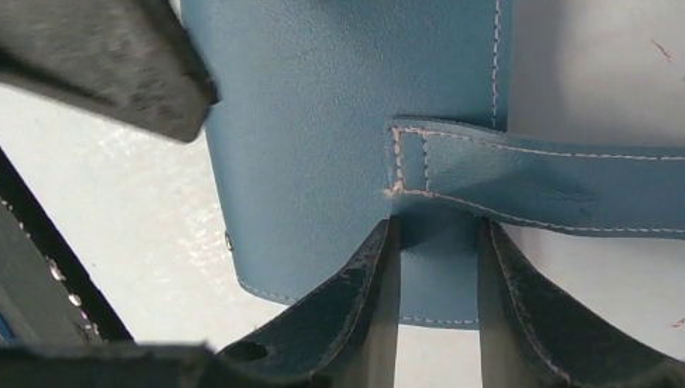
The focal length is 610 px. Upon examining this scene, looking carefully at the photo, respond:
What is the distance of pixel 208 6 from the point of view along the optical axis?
0.439ft

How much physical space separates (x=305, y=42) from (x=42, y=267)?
0.189 metres

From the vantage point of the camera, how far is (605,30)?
12.2cm

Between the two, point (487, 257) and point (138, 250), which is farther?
point (138, 250)

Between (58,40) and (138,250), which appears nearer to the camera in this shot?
(58,40)

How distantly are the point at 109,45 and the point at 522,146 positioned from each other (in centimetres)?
7.8

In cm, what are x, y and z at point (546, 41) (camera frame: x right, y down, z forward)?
(4.6, -3.4, 12.9)

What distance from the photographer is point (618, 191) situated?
0.121 meters

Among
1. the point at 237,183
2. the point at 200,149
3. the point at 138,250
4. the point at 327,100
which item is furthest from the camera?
the point at 138,250

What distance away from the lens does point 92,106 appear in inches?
4.17

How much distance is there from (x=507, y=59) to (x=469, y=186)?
2.9 centimetres

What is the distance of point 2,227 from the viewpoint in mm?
270

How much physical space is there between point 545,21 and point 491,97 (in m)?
0.022

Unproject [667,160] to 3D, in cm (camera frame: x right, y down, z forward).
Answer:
(6.7, -0.7, 11.6)

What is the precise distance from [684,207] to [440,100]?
0.057m

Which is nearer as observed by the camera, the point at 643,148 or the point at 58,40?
the point at 58,40

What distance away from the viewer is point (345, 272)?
0.353 ft

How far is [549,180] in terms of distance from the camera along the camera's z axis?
0.123 m

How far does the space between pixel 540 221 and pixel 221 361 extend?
4.04 inches

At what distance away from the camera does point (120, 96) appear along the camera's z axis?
0.104 m

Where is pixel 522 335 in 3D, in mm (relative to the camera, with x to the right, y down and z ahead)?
(24, 19, 77)

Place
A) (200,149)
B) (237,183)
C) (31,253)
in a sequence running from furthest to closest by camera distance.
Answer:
(31,253) > (200,149) > (237,183)

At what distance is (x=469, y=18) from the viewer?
0.384ft
